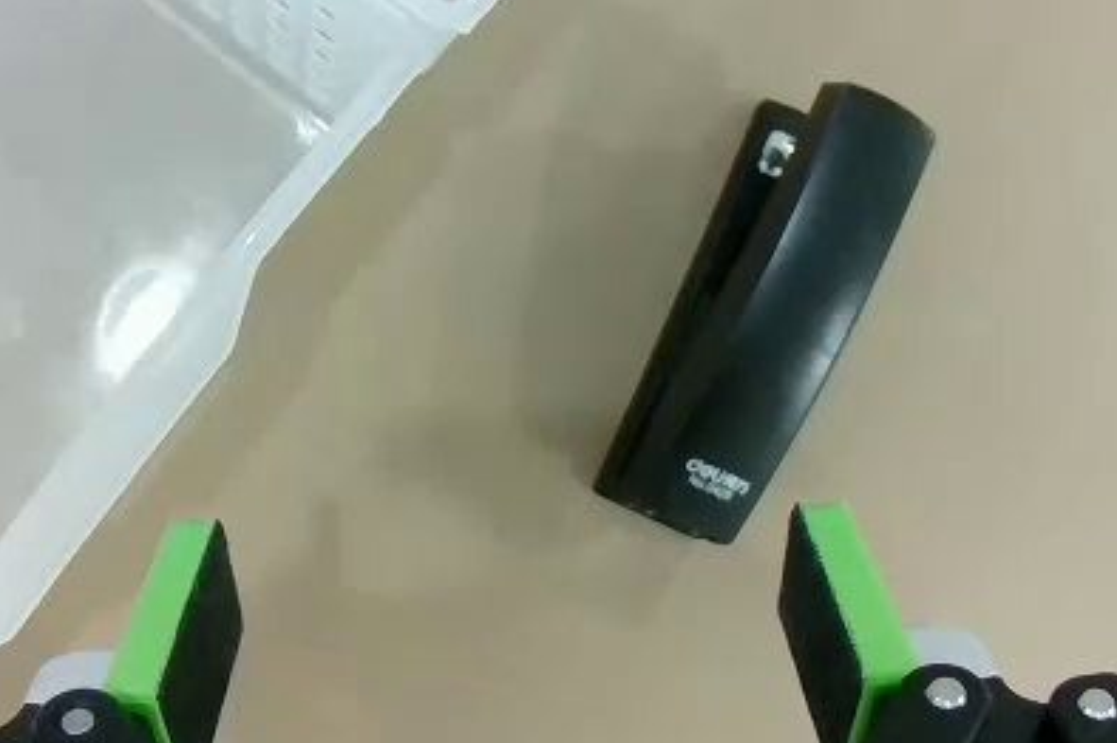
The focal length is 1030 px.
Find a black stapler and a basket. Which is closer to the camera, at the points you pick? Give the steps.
Black stapler: at (775, 313), depth ≈ 22.8 cm
Basket: at (299, 182), depth ≈ 19.0 cm
Depths: 19.0 < 22.8
Closer to the camera: basket
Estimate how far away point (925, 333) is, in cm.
28.4
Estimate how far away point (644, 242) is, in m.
0.275
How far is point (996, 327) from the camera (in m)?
0.288
